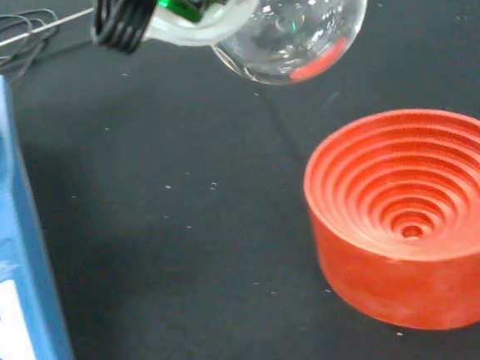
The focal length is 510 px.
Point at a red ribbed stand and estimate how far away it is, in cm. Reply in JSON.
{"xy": [400, 252], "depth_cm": 20.2}
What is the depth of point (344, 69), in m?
0.38
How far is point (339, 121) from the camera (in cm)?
34.1
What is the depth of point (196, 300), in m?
0.27
